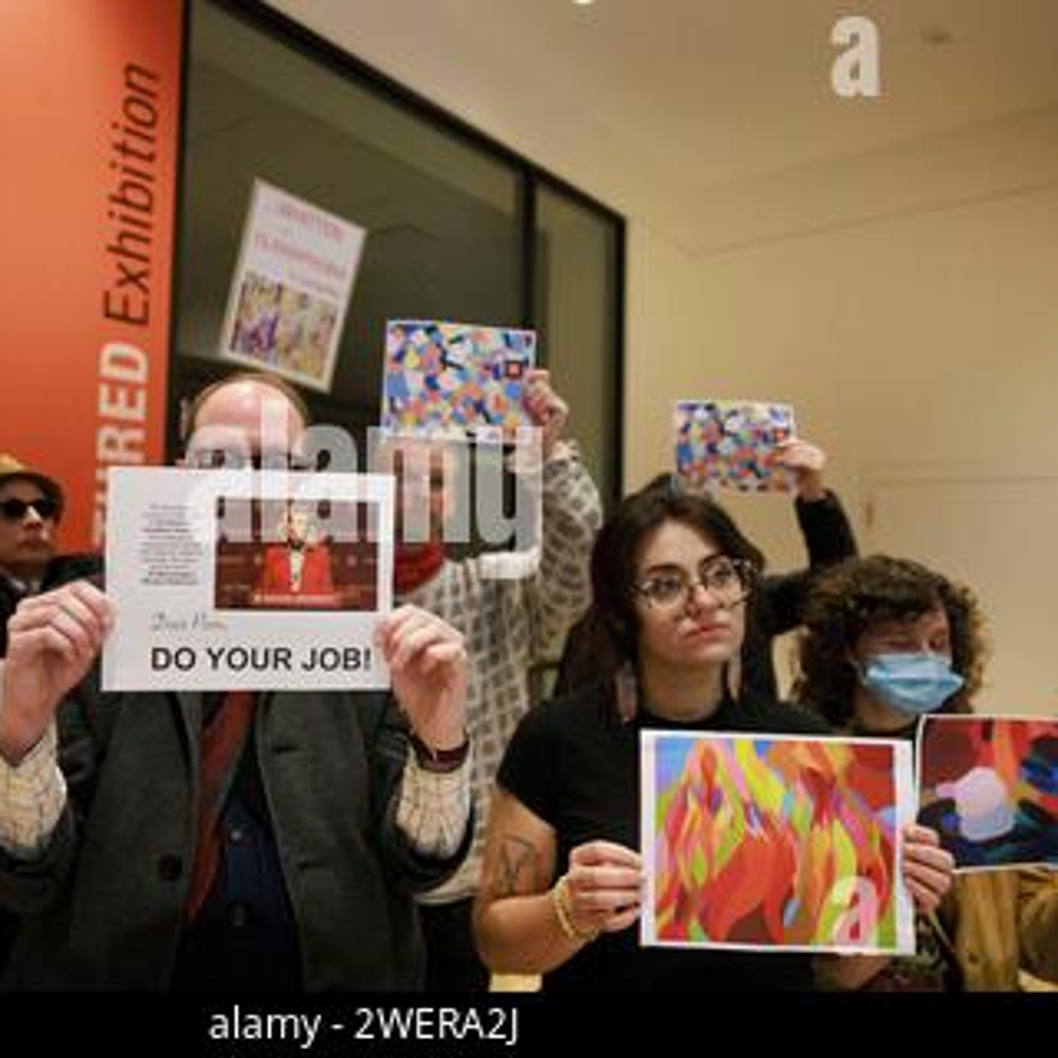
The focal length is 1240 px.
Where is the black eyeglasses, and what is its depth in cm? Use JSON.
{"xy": [249, 461], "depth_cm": 139.3}
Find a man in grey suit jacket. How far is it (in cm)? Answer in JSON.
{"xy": [279, 808], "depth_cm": 130.9}
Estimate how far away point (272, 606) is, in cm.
129.8
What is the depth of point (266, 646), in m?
1.289
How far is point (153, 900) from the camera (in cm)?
127.5
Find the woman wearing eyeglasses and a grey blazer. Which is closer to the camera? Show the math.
Woman wearing eyeglasses: at (593, 762), depth ≈ 142.2 cm
Grey blazer: at (157, 841), depth ≈ 129.0 cm
Comparison: 129.0 < 142.2
Closer to the camera: grey blazer
